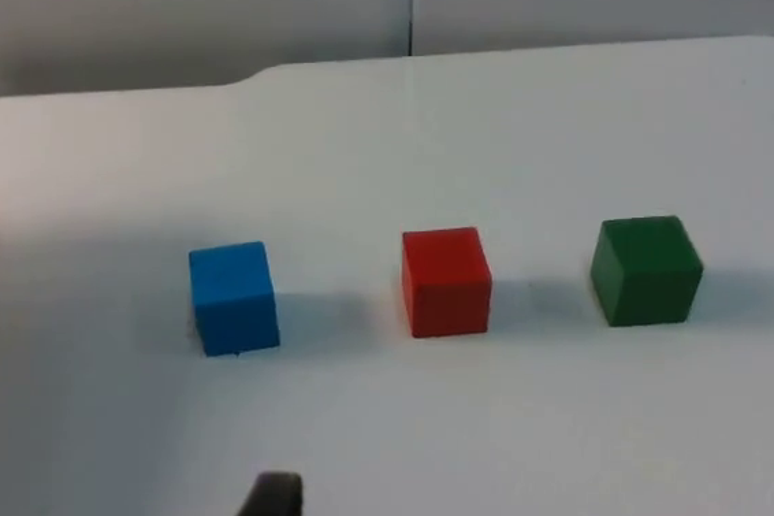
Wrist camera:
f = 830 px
To switch this shot from landscape to portrait, suppose you rotate it a quarter turn to the right, clockwise. Would the blue cube at (233, 299) then sit above or below the green cube at (644, 271)?
above
When pixel columns are numbered from the right, which object has the smaller column index, the blue cube at (233, 299) or the red cube at (447, 282)?
the red cube
Would pushing the green cube at (644, 271) to the left, as seen from the camera, move it toward the red cube at (447, 282)?
yes
